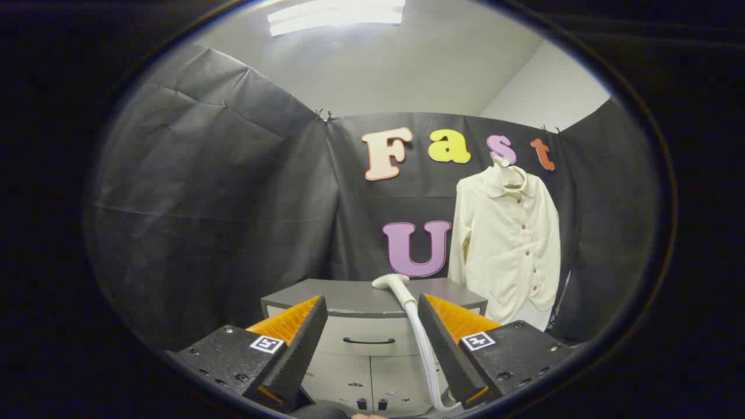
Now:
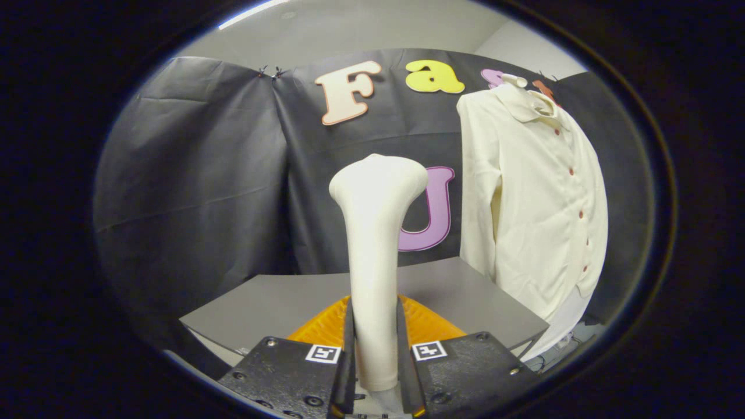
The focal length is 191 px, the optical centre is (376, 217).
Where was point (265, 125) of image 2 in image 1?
[323, 169]
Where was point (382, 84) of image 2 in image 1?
[411, 150]
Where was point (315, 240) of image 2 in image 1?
[348, 261]
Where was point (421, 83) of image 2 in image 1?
[439, 153]
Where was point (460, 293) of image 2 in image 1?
[444, 290]
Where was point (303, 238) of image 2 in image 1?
[340, 259]
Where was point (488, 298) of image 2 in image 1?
[458, 292]
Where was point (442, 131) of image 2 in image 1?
[448, 195]
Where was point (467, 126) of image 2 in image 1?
[458, 201]
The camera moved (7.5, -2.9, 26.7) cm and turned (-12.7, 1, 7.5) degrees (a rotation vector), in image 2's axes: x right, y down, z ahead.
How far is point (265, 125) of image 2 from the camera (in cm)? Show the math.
Match in image 1: (323, 169)
Lens distortion: too large to triangulate
Estimated depth ≈ 51.2 cm
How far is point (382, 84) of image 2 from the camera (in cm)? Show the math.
Match in image 1: (411, 150)
Lens distortion: too large to triangulate
Estimated depth ≈ 54.0 cm
